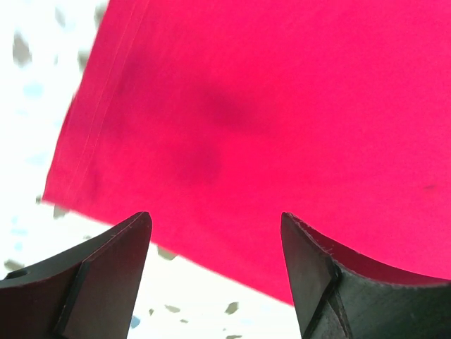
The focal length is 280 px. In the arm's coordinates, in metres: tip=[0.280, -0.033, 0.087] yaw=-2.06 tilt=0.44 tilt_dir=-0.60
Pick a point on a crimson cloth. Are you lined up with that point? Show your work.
Crimson cloth: at (226, 114)
Where the gripper would land: (213, 165)
Offset right in the image ≈ 0.010 m
Offset up in the image ≈ 0.039 m
Image right, in the arm's axes = (cos(yaw), sin(yaw)) = (cos(-2.06), sin(-2.06)) = (-0.470, -0.883)
Image up, in the arm's axes = (-sin(yaw), cos(yaw)) = (0.883, -0.470)
Move = offset right × image right + offset up × image up = 0.010 × (-0.470, -0.883) + 0.039 × (0.883, -0.470) = (0.030, -0.027) m
Target = tip + move = (0.280, -0.033) + (0.030, -0.027) = (0.310, -0.060) m
Length of the move = √(0.030² + (-0.027)²) = 0.040 m
Lined up (within 0.02 m)? 0.040 ≥ 0.02, so no
